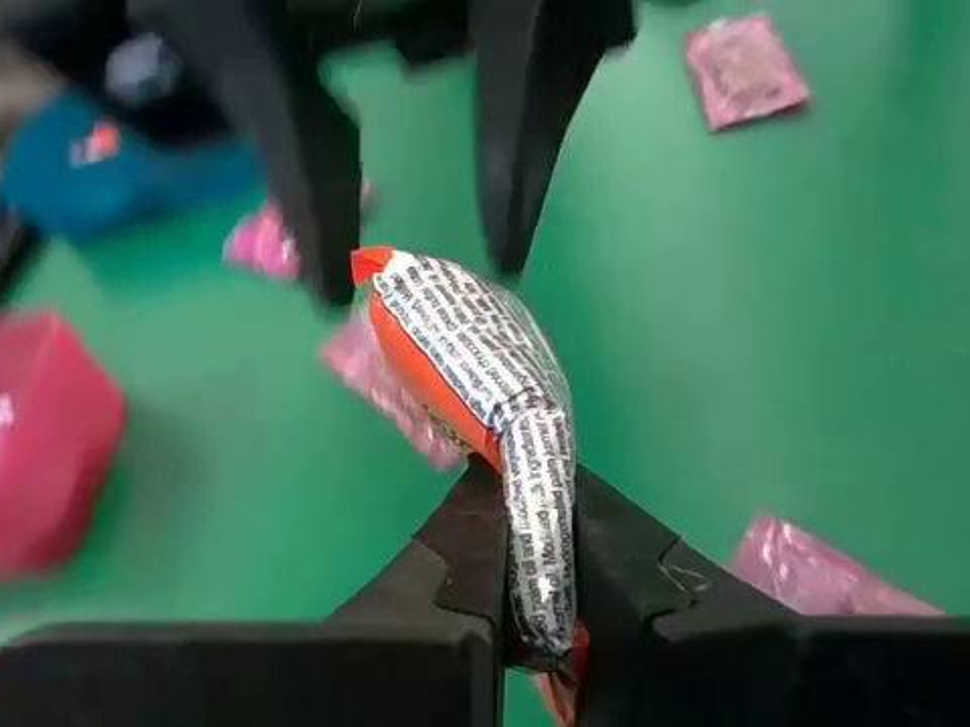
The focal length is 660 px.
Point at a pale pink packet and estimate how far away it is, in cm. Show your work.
Location: (746, 73)
Edges: (696, 83), (786, 53)
Size in pixels = √((786 − 696)² + (83 − 53)²) = 95 px
Real size ≈ 5.4 cm
Depth = focal length × real size / size in pixels = 660 × 5.4 / 95 = 37.5 cm
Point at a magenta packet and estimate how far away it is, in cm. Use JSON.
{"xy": [350, 350], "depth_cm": 34.7}
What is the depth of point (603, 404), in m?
0.287
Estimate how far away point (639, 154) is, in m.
0.378
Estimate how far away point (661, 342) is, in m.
0.298
